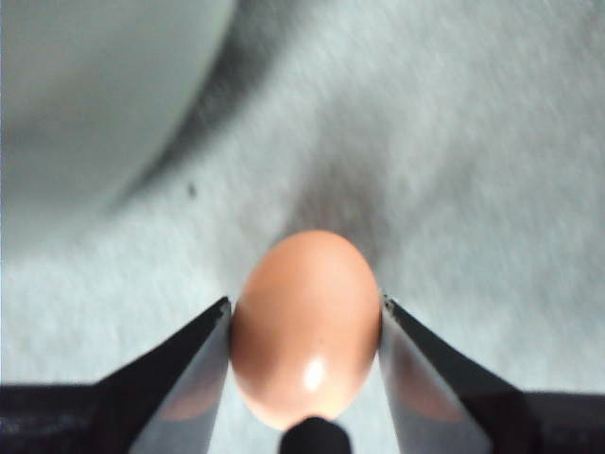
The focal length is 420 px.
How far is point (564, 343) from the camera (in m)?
0.14
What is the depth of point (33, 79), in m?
0.14
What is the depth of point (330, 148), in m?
0.14
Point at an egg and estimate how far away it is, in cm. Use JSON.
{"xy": [305, 322], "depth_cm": 10.5}
